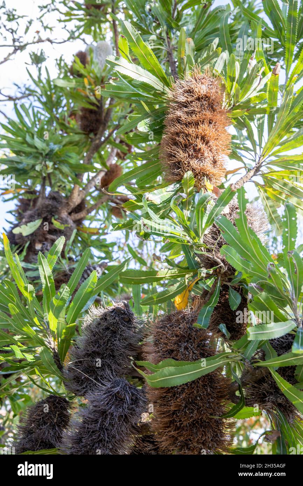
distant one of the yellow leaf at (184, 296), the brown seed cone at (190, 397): yellow leaf
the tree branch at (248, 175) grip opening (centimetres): 1
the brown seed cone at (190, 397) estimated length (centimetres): 16
